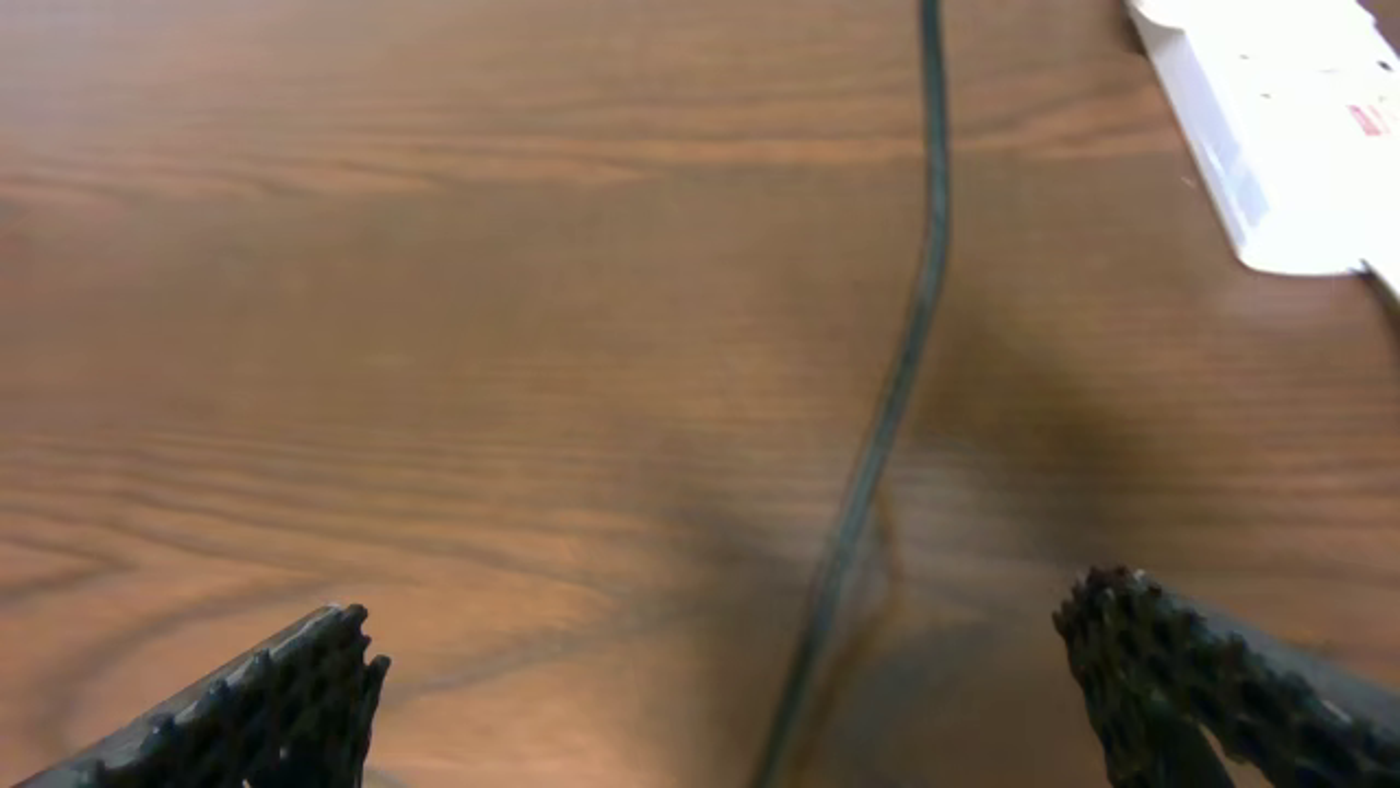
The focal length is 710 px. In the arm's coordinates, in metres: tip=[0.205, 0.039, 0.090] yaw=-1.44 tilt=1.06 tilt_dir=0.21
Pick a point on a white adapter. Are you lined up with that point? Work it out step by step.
White adapter: pixel (1276, 66)
Spot straight below the gripper: (748, 764)
Gap right in the image ≈ 0.194 m
Gap up in the image ≈ 0.208 m
Image right, in the arm's axes = (cos(yaw), sin(yaw)) = (cos(-1.44), sin(-1.44)) = (0.130, -0.991)
Image up, in the arm's axes = (-sin(yaw), cos(yaw)) = (0.991, 0.130)
Move = gap right · image right + gap up · image up = 0.194 · (0.130, -0.991) + 0.208 · (0.991, 0.130) = (0.231, -0.165) m
New position = tip + move = (0.205, 0.039) + (0.231, -0.165) = (0.436, -0.126) m
Length of the move = √(0.231² + (-0.165)²) = 0.284 m
Lined up (within 0.02 m)? 0.284 ≥ 0.02, so no
